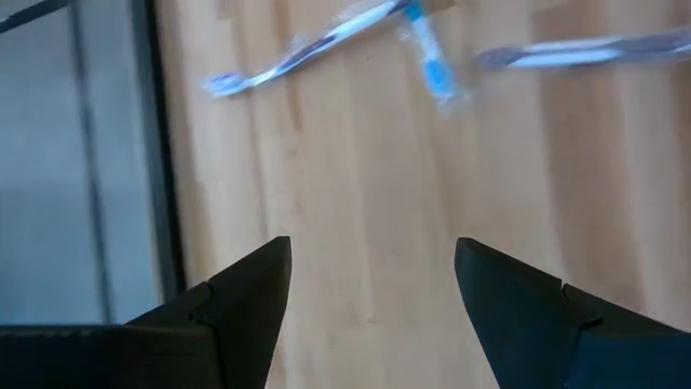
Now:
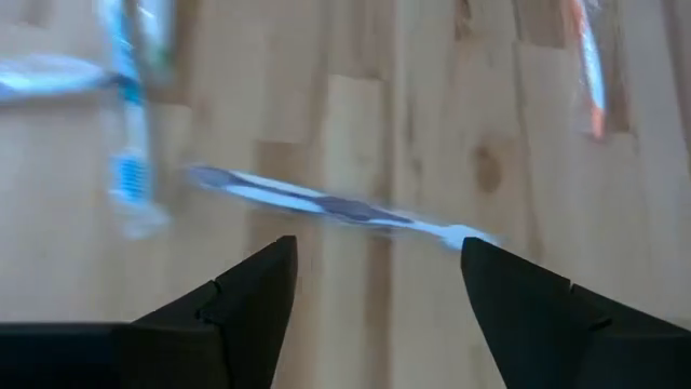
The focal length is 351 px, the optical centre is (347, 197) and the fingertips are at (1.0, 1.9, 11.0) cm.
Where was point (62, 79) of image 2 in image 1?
[369, 15]
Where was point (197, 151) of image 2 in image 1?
[478, 40]
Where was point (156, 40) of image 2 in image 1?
out of view
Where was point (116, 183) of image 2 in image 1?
[429, 80]
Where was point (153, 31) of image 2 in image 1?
out of view
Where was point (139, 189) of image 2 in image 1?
[444, 82]
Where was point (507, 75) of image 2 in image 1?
out of view
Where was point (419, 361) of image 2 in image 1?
out of view
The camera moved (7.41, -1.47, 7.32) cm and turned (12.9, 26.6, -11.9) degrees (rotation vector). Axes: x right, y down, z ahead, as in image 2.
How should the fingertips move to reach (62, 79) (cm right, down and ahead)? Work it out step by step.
Match in image 1: (369, 15)
Lens distortion: small
Corrected for the turn = (369, 15) rotated by (-12.9, -26.6, 11.9) degrees = (234, 91)
Shift in x = 234 - 62 = 172 px
Pixels from centre = 234 - 347 = -113 px
Depth = (focal length * move right - pixels from centre * move ahead) / shift = (351 * 7.41 - (-113) * 7.32) / 172 = (2600.91 - (-827.16)) / 172 = 3428.07 / 172 = 19.9 cm
Right of the camera ~ -16.4 cm
Down from the camera ~ -6.8 cm
From the fingertips = (right, down, depth) - fingertips = (-16.4, -6.8, 19.9) - (1.0, 1.9, 11.0) = (-17.4, -8.7, 8.9) cm
Is that point where the fingertips would close? no
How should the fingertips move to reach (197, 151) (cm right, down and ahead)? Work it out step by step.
Match in image 1: (478, 40)
Lens distortion: small
Corrected for the turn = (478, 40) rotated by (-12.9, -26.6, 11.9) degrees = (325, 146)
Shift in x = 325 - 197 = 128 px
Pixels from centre = 325 - 347 = -22 px
Depth = (focal length * move right - pixels from centre * move ahead) / shift = (351 * 7.41 - (-22) * 7.32) / 128 = (2600.91 - (-161.04)) / 128 = 2761.95 / 128 = 21.6 cm
Right of the camera = (x - centre x) * depth / focal length = (197 - 347) * 21.6 / 351 = -9.2 cm
Down from the camera = (y - centre y) * depth / focal length = (151 - 197) * 21.6 / 351 = -2.8 cm
From the fingertips = (right, down, depth) - fingertips = (-9.2, -2.8, 21.6) - (1.0, 1.9, 11.0) = (-10.2, -4.7, 10.6) cm
Is that point where the fingertips would close? no
